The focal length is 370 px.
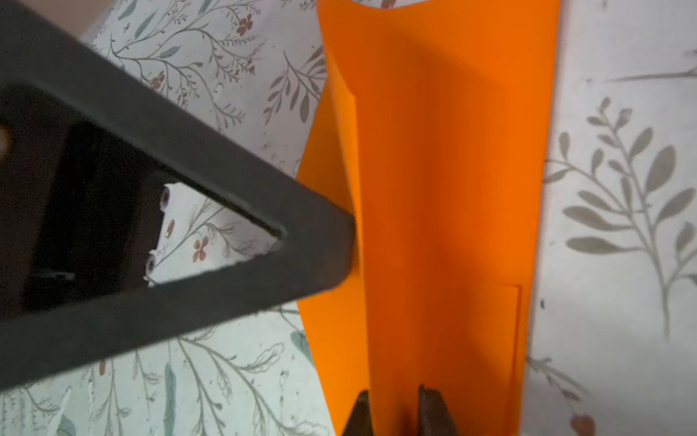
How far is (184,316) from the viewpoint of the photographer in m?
0.074

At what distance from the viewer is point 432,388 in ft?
0.313

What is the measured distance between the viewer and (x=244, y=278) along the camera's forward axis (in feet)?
0.253

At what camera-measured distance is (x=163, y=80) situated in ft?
0.901

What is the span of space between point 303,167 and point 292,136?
2.0 cm

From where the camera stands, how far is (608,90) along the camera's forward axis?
3.59 inches

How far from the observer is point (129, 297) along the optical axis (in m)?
0.071

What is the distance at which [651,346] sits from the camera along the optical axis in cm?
7.3

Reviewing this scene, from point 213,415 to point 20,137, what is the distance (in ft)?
0.372

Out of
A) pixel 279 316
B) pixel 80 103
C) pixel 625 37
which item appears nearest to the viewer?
pixel 80 103

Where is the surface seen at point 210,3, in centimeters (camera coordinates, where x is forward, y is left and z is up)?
(26.9, 9.4, 14.1)

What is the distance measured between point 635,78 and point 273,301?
104mm

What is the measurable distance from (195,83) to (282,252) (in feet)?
0.662

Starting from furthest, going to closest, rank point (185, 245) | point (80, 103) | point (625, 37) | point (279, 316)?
point (185, 245) → point (279, 316) → point (625, 37) → point (80, 103)

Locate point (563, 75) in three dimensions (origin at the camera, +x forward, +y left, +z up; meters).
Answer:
(0.100, -0.064, 0.039)

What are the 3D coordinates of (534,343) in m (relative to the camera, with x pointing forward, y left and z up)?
(0.088, -0.046, -0.029)

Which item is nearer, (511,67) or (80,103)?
(80,103)

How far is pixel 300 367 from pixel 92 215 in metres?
0.075

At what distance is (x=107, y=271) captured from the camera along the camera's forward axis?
0.113 m

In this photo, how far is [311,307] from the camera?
13.2 cm

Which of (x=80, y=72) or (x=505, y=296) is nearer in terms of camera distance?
(x=80, y=72)

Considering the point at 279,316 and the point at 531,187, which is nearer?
the point at 531,187
